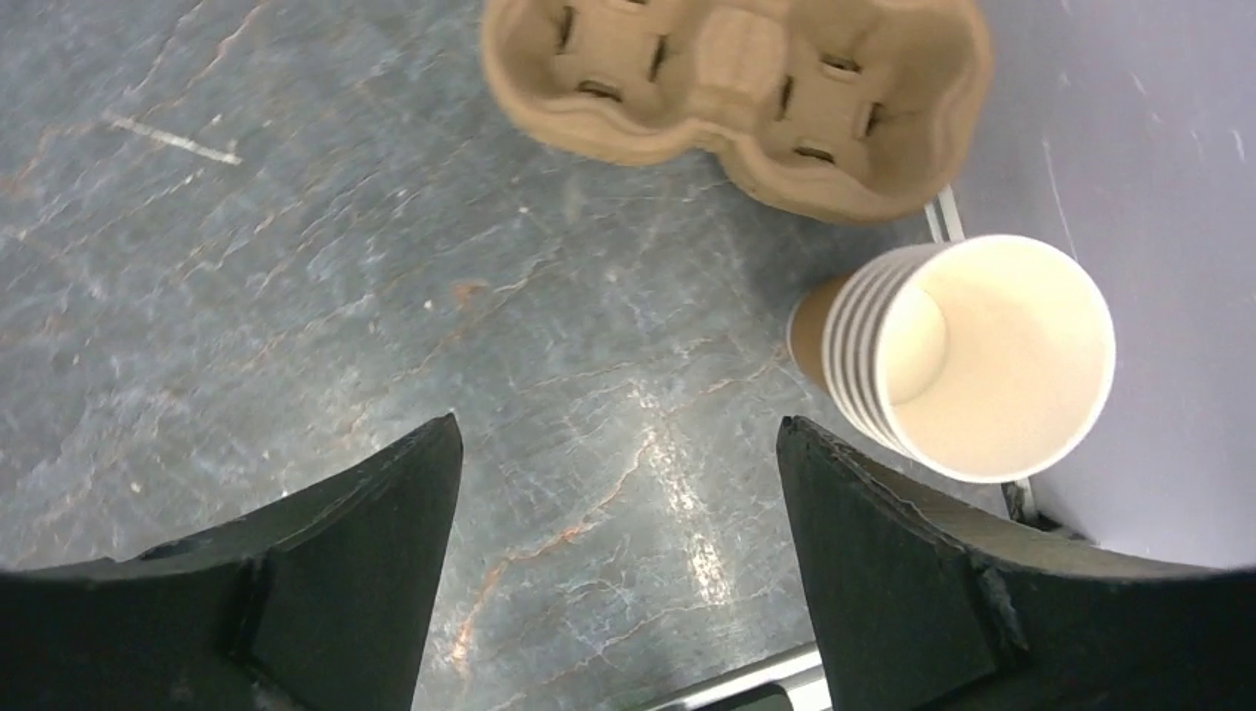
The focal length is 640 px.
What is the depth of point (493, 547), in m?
0.367
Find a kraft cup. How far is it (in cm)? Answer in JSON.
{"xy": [953, 341], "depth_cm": 30.6}
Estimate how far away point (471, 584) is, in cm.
36.8
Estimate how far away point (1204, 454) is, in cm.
29.3
